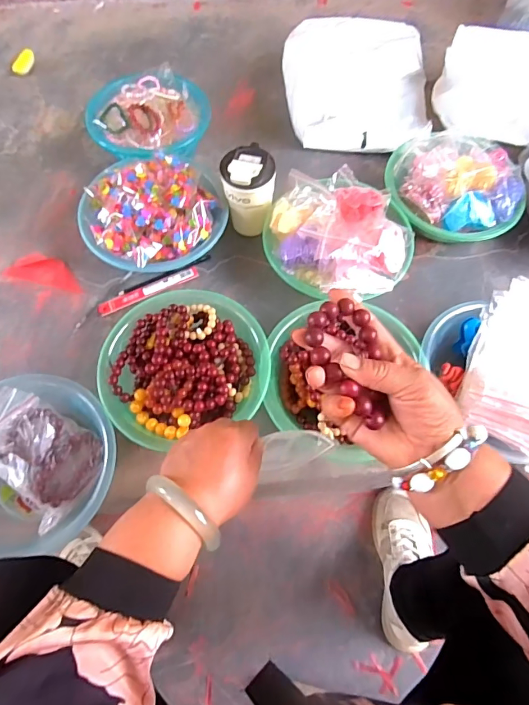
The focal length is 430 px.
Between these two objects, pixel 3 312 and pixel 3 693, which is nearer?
pixel 3 693

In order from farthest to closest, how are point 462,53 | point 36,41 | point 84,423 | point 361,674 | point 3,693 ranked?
1. point 36,41
2. point 462,53
3. point 361,674
4. point 84,423
5. point 3,693

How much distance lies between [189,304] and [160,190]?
0.637ft

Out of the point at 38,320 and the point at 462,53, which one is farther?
the point at 462,53

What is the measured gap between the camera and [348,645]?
27.33 inches

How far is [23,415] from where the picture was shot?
0.591m

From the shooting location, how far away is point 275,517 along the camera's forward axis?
30.35 inches

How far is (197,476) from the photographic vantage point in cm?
33.2

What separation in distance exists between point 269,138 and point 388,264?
413 millimetres

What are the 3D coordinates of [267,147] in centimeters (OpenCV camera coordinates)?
(0.5, -41.3, 86.1)

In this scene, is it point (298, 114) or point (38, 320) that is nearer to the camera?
point (38, 320)

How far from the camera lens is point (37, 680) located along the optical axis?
252mm

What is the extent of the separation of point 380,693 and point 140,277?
0.772 meters

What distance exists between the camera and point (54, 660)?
262 mm

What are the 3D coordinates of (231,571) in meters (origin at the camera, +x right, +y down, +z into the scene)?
(-0.056, 0.375, 0.732)

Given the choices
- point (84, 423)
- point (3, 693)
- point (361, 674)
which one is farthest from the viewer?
point (361, 674)

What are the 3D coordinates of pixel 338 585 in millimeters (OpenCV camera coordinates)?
(127, 399, 733)

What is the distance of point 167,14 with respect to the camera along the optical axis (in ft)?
3.447

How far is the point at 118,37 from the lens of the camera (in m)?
1.021

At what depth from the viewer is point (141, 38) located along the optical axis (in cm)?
102.0

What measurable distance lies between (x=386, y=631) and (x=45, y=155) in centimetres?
107.4

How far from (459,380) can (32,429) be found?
24.14 inches

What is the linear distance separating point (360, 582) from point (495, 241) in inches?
25.63
